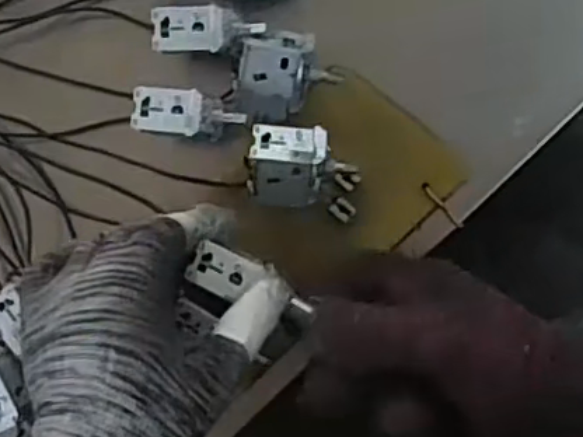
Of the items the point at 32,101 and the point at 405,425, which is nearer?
the point at 405,425

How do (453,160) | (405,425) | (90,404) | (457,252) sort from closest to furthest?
(90,404) → (405,425) → (453,160) → (457,252)

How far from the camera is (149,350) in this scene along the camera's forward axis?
13.79 inches

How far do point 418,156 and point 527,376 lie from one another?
0.147 metres

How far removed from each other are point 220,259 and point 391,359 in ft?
0.316

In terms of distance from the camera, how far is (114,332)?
1.150 ft

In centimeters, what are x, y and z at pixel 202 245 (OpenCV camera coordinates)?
(-4.4, 1.4, 40.7)

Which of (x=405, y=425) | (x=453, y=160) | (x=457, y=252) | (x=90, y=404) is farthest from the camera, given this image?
(x=457, y=252)

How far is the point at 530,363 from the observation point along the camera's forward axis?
362 mm

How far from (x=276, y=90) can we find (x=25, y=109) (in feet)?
0.505

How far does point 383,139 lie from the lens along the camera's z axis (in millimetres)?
463

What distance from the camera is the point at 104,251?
391mm

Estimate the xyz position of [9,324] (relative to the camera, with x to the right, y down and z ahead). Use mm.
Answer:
(-145, 54, 418)

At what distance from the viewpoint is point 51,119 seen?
47.6 centimetres

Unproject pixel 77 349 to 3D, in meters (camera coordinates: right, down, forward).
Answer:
(-0.094, 0.057, 0.358)

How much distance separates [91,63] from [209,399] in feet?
0.738

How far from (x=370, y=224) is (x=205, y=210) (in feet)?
0.357

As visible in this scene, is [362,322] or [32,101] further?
[32,101]

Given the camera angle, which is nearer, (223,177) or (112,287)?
(112,287)

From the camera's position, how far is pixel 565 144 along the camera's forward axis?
23.10 inches

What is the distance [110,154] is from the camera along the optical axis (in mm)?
479

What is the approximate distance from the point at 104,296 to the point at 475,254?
0.915 ft

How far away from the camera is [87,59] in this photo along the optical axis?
0.481m
